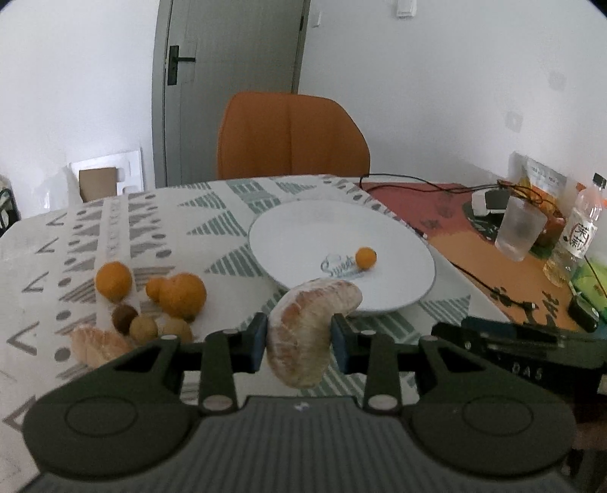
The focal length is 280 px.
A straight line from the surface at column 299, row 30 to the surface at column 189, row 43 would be 659mm long.
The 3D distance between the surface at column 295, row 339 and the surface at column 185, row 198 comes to 359mm.
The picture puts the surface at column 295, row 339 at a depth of 124mm.
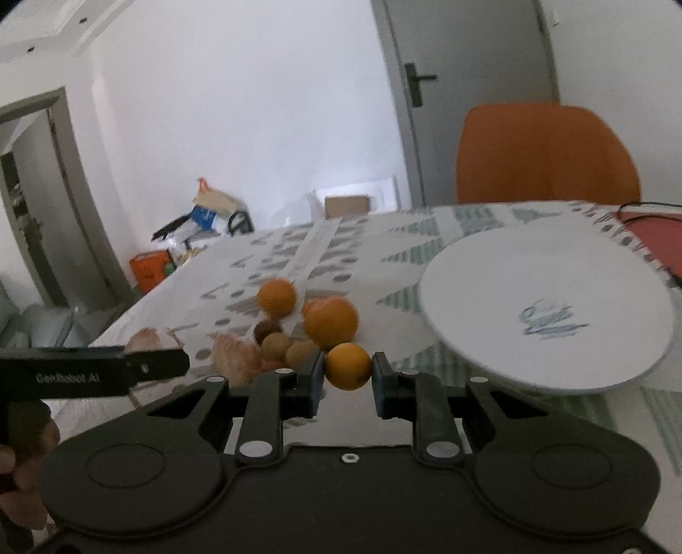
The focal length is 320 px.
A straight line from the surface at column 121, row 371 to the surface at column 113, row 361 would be 7mm long.
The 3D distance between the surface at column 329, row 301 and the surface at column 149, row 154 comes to 2272mm.
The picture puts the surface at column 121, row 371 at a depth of 119mm.
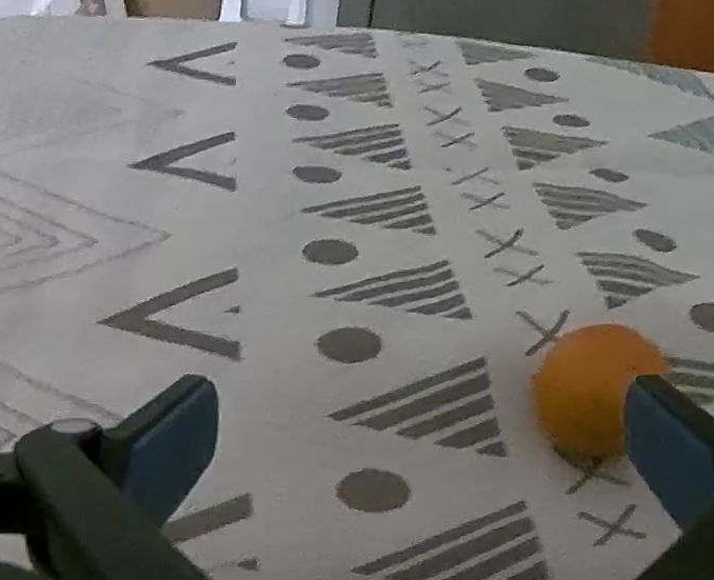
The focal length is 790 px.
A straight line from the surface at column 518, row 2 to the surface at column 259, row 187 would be 1436mm long.
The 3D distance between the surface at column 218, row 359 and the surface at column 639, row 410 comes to 123mm.
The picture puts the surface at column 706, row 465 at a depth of 108mm.
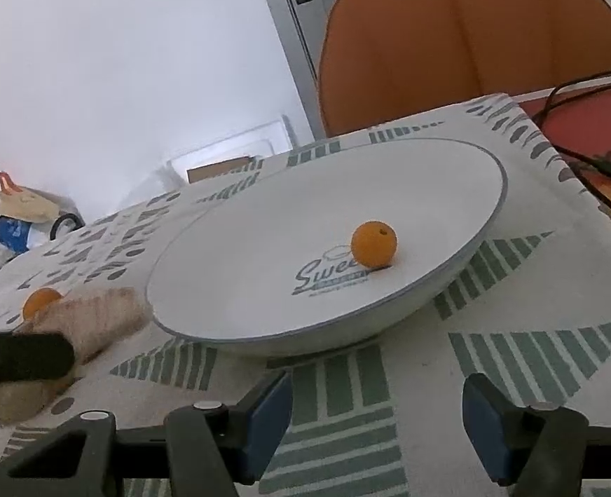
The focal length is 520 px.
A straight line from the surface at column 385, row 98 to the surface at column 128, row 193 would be 1411mm long.
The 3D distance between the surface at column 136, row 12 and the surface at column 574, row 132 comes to 1617mm.
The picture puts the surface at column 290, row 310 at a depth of 270mm.
